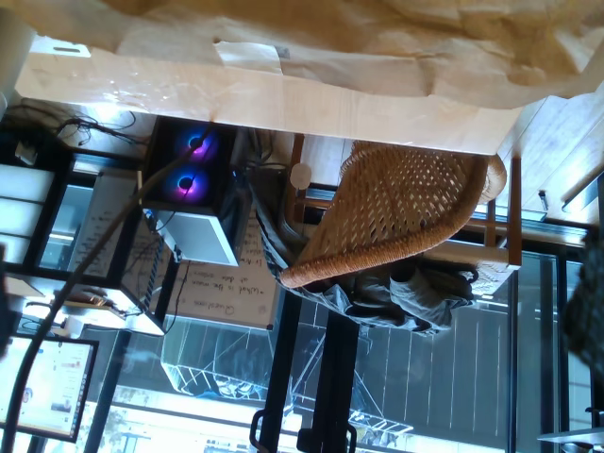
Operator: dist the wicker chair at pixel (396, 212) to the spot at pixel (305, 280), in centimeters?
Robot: 26.2cm
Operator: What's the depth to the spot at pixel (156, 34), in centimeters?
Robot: 45.6cm
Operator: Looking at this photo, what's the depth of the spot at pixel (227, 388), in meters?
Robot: 2.971m
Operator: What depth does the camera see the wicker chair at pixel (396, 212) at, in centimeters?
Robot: 126.9cm
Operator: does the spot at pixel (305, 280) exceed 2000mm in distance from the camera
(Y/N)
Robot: N
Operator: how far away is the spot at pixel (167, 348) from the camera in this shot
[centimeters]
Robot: 293.2cm
